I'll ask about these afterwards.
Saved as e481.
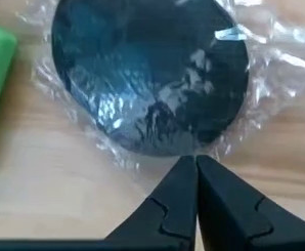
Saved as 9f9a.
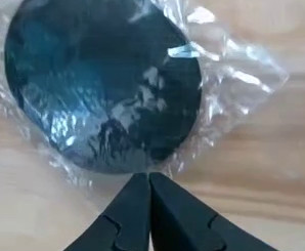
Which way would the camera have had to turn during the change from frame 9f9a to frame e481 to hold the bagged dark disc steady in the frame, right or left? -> Right.
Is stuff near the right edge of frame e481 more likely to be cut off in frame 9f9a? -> No.
